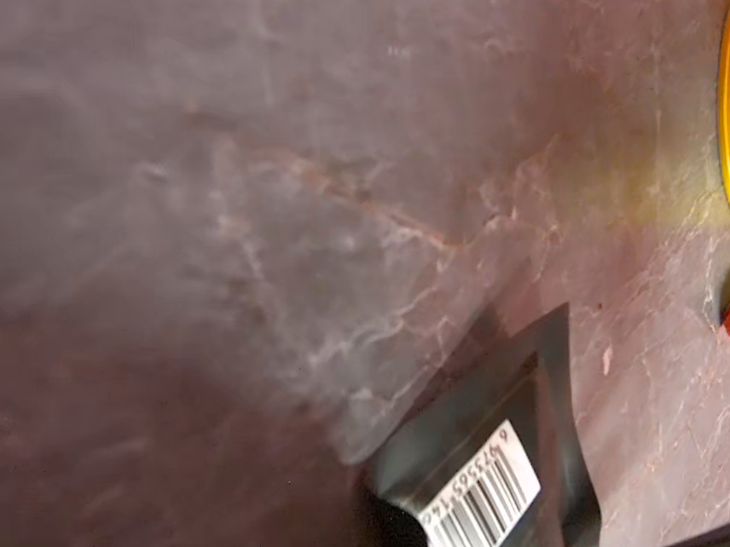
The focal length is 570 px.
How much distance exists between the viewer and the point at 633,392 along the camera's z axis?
0.16 metres

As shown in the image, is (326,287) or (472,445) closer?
(326,287)

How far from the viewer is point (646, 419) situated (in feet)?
0.55

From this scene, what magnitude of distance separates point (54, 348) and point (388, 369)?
0.05 m

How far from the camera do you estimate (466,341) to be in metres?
0.11

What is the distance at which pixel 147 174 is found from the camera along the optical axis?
2.74 inches

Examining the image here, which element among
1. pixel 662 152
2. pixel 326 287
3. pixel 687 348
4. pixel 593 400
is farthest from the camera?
pixel 687 348

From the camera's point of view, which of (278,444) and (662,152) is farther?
(662,152)

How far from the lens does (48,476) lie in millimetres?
64

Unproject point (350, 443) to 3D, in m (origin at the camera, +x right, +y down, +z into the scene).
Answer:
(-0.002, 0.025, 0.091)

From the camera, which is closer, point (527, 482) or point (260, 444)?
point (260, 444)

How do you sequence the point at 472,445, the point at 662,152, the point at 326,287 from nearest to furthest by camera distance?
the point at 326,287, the point at 472,445, the point at 662,152

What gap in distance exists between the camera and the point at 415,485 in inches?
3.90

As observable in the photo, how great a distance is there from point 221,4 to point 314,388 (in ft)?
0.16

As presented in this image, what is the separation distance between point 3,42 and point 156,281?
27mm

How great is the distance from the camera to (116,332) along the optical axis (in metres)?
0.07

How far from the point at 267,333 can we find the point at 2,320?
0.099 feet

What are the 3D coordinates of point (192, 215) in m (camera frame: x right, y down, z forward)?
(-0.021, -0.007, 0.073)

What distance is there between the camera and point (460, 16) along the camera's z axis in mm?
103

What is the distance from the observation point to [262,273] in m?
0.08

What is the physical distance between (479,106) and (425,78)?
0.049 feet

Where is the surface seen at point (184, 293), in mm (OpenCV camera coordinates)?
(-22, 2, 73)
